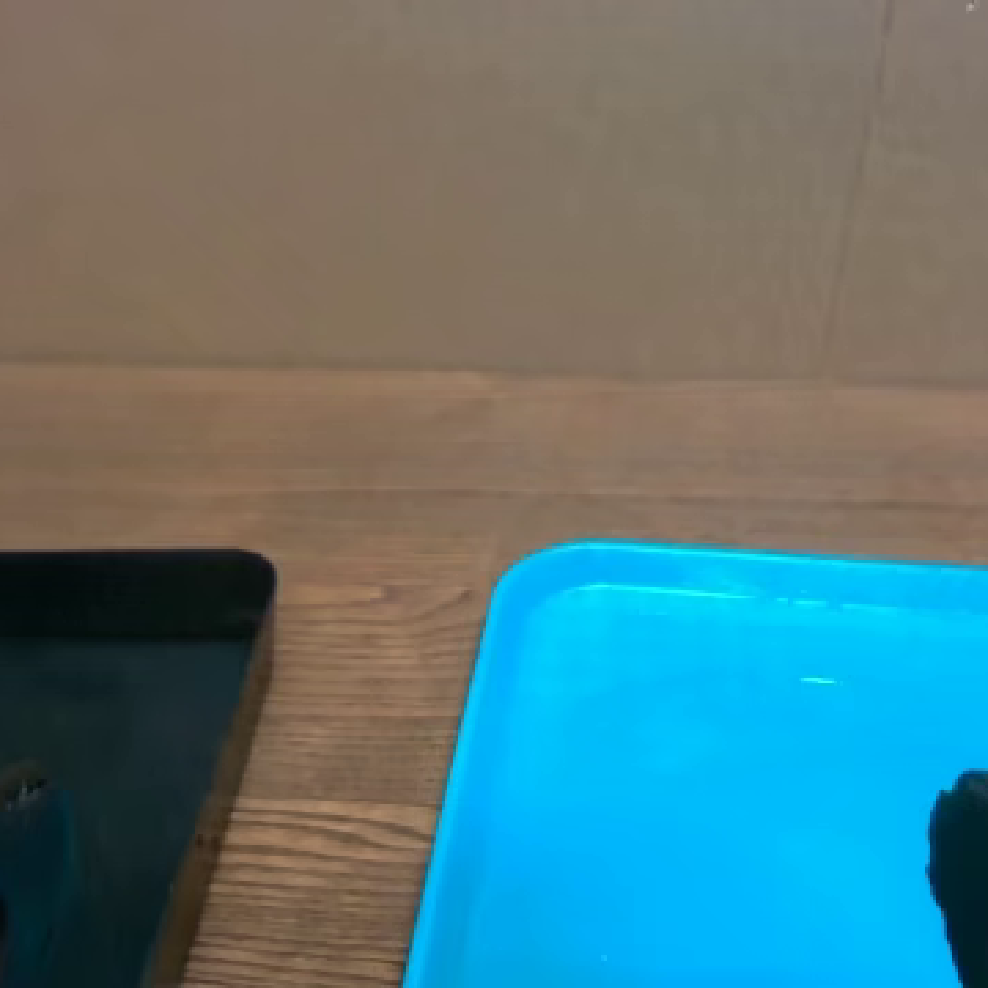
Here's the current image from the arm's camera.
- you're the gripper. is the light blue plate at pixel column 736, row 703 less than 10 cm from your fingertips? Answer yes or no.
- No
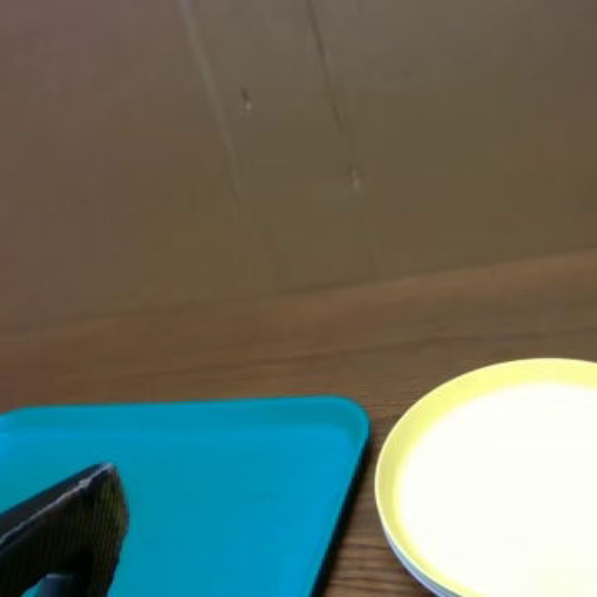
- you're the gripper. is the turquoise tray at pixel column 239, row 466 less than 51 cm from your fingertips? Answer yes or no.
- Yes
